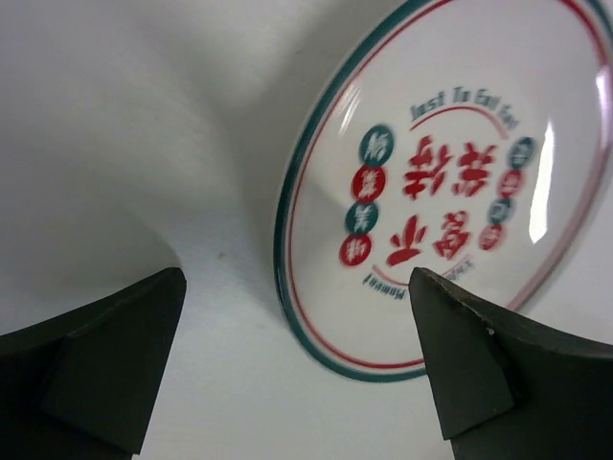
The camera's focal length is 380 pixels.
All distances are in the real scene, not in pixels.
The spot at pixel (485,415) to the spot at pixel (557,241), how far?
That's roughly 18.9 cm.
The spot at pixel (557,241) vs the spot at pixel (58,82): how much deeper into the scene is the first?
Around 12.5 cm, I think.
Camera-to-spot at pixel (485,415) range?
Roughly 8.7 cm from the viewpoint.
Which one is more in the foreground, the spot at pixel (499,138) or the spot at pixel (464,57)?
The spot at pixel (464,57), I think.
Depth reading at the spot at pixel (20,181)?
11.3 cm from the camera.
